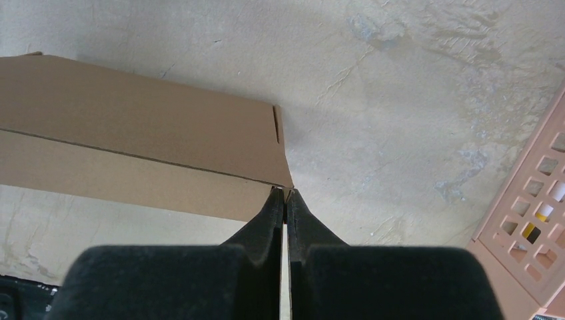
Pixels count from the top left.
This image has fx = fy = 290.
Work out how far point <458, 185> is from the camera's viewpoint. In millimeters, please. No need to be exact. about 277 millimeters
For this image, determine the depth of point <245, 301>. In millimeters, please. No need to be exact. about 39 millimeters
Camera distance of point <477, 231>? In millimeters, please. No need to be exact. about 295 millimeters
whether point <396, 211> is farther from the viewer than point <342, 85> yes
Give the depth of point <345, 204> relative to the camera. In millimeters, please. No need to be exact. about 287 millimeters
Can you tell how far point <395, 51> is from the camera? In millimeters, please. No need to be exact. about 229 millimeters
